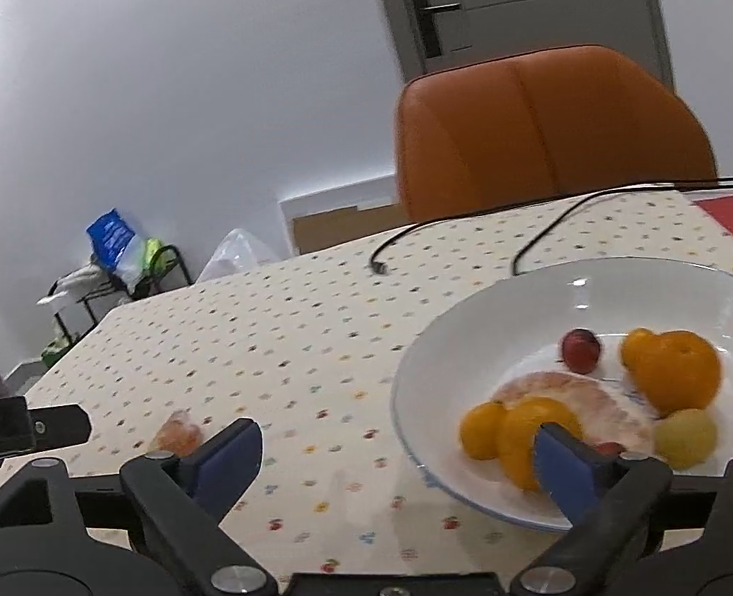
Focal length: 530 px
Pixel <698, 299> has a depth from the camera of 25.4 centimeters.
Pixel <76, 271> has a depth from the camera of 206.9 centimeters.
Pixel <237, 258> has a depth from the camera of 169.6 centimeters.
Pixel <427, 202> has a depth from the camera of 58.3 centimeters.
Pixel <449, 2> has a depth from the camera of 142.5 centimeters.
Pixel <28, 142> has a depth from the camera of 183.9 centimeters.
